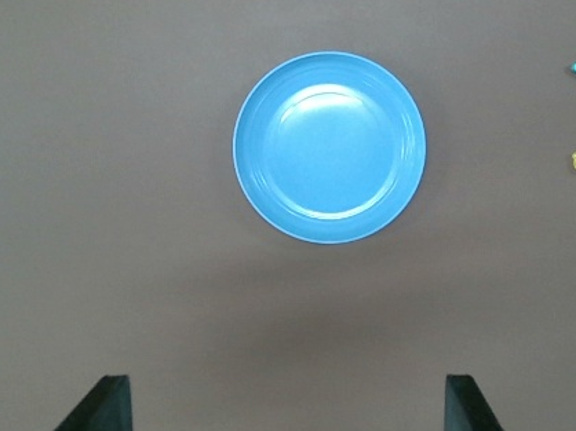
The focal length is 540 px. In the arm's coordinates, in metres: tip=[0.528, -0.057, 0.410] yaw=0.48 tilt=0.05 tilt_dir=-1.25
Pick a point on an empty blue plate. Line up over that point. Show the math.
Empty blue plate: pixel (331, 146)
Spot straight below the gripper: (316, 190)
Error right in the picture: about 0.016 m
Error up in the picture: about 0.047 m
Picture right, in the arm's axes = (cos(yaw), sin(yaw)) = (cos(0.48), sin(0.48)) = (0.887, 0.462)
Picture up, in the arm's axes = (-sin(yaw), cos(yaw)) = (-0.462, 0.887)
Move = error right * picture right + error up * picture up = 0.016 * (0.887, 0.462) + 0.047 * (-0.462, 0.887) = (-0.008, 0.049) m
Goal = tip + move = (0.528, -0.057) + (-0.008, 0.049) = (0.520, -0.008) m
Distance to move = sqrt((-0.008)^2 + 0.049^2) = 0.050 m
Lined up already (within 0.02 m)? 0.050 >= 0.02, so no
